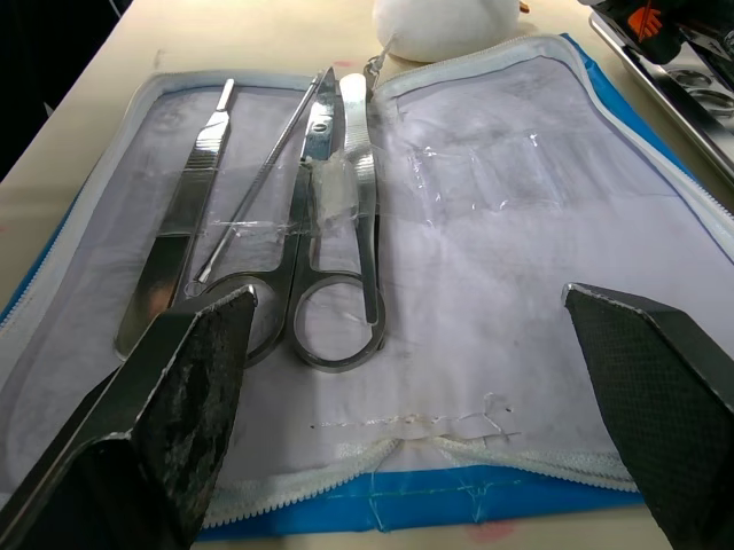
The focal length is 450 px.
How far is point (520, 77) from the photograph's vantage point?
15.5cm

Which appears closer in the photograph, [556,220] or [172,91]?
[556,220]

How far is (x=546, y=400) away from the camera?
8.2 cm

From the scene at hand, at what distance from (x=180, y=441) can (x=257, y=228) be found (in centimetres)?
6.1

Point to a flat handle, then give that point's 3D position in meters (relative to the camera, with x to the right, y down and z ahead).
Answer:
(189,194), at (-0.049, -0.021, 0.125)

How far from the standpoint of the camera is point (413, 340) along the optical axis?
3.62 inches

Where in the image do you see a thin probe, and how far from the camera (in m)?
[254,187], 0.123 m

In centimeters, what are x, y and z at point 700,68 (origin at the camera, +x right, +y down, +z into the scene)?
(12.1, -7.3, 16.3)

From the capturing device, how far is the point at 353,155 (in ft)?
0.430

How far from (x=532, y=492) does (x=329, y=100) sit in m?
0.127

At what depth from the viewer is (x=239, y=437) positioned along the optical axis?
0.079 meters

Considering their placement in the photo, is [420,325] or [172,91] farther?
[172,91]

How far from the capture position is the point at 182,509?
0.062 metres

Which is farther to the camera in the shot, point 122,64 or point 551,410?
point 122,64

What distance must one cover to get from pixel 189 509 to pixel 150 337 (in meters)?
0.026

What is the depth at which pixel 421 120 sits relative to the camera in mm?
143

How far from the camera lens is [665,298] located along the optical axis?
96 millimetres

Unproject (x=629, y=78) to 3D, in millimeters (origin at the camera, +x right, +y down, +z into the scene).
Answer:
(102, -74, 173)

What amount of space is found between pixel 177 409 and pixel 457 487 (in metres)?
0.046
